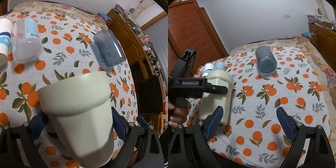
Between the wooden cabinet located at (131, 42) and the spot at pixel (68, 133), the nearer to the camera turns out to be the spot at pixel (68, 133).
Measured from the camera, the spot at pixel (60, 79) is 14.3 cm away.
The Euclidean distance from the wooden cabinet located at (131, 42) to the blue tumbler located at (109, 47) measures 136.8 cm.
